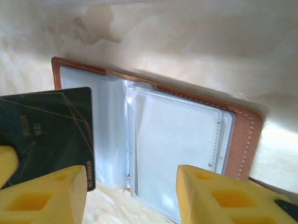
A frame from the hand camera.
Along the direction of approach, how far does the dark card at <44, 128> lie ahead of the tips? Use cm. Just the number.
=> 4.0
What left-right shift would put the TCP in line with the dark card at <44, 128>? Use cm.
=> 5.0 left
